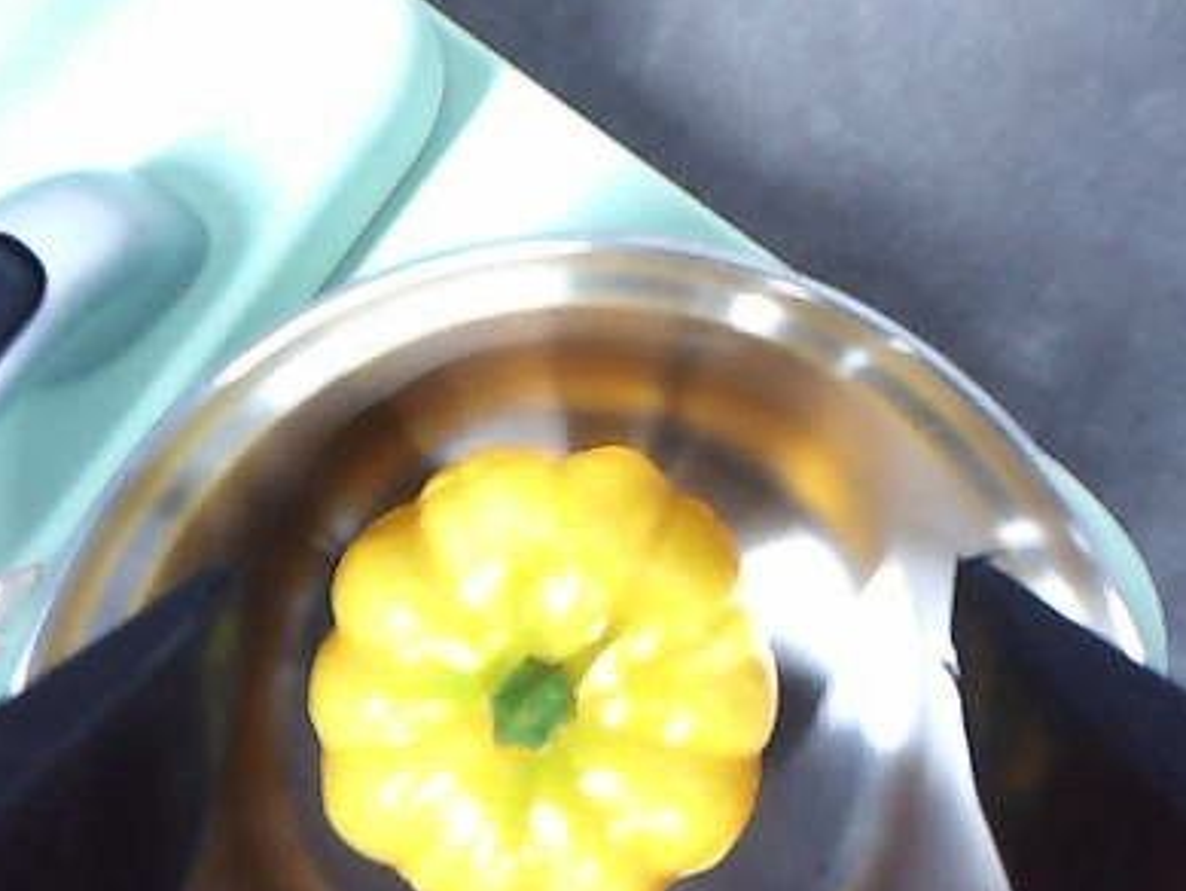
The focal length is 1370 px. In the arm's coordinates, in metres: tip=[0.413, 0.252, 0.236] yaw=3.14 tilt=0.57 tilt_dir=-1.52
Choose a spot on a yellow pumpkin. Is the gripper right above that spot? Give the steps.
Yellow pumpkin: pixel (541, 691)
Where the gripper would land: (613, 588)
Error right in the picture: about -0.011 m
Error up in the picture: about -0.016 m
Picture right, in the arm's axes = (cos(yaw), sin(yaw)) = (cos(3.14), sin(3.14)) = (-1.000, 0.002)
Picture up, in the arm's axes = (-sin(yaw), cos(yaw)) = (-0.002, -1.000)
Move = error right * picture right + error up * picture up = -0.011 * (-1.000, 0.002) + (-0.016) * (-0.002, -1.000) = (0.011, 0.016) m
Goal = tip + move = (0.413, 0.252) + (0.011, 0.016) = (0.424, 0.268) m
Distance to move = sqrt(0.011^2 + 0.016^2) = 0.019 m
Lined up (within 0.02 m)? 0.019 < 0.02, so yes
